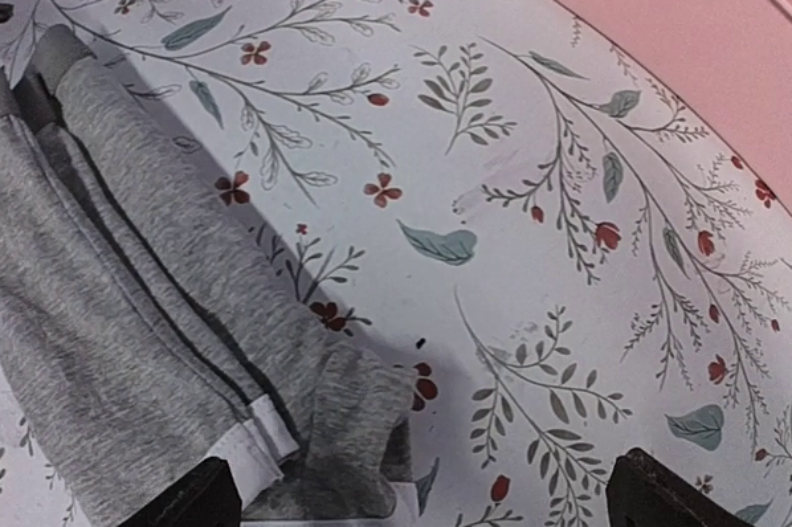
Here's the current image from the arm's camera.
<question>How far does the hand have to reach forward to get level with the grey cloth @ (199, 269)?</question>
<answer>approximately 2.1 in</answer>
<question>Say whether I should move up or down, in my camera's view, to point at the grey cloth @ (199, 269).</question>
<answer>up</answer>
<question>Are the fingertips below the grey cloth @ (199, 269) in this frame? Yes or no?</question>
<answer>yes</answer>
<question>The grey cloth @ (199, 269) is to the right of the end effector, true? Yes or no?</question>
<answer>no</answer>
